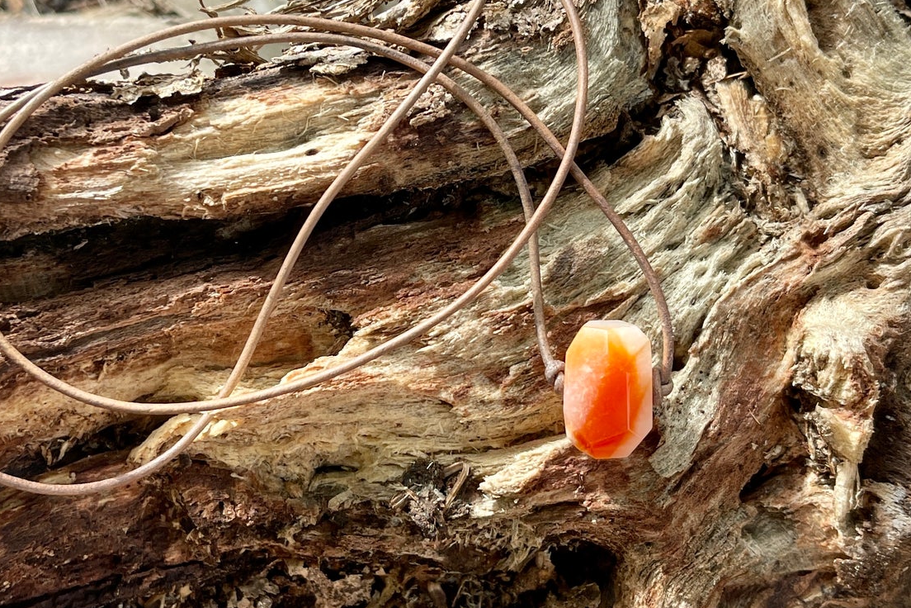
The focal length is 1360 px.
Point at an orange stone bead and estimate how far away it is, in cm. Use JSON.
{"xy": [608, 388], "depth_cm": 21.9}
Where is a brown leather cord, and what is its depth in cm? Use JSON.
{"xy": [405, 106], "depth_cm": 23.1}
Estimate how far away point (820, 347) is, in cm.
23.2
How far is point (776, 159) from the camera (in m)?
0.25
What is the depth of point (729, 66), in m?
0.26
